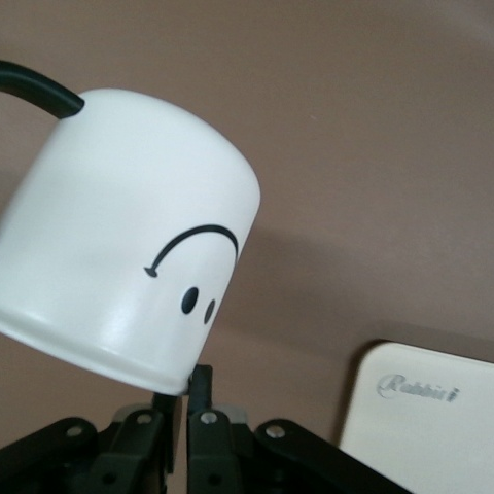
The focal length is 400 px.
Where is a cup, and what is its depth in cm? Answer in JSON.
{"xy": [103, 272], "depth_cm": 10.8}
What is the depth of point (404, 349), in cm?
41.7
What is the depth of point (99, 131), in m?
0.114
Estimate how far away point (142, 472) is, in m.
0.090
